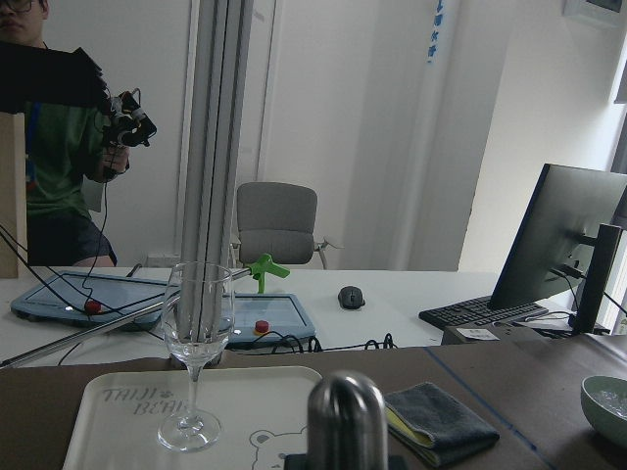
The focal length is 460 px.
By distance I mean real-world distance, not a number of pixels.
**Pixel (346, 387) is how far from pixel (582, 335)? Roughly is fine.**
about 40 in

**i need the depth for pixel (346, 387)
Roughly is fine.**
about 5 in

**dist pixel (439, 89) to pixel (352, 416)? Roughly is fine.**
about 101 in

**From where this photo was taken, how far away is pixel (352, 416)? Roughly is fine.**
about 5 in

**Distance to pixel (439, 89) exceeds distance to pixel (582, 335) by how much? Roughly is fine.**
about 59 in

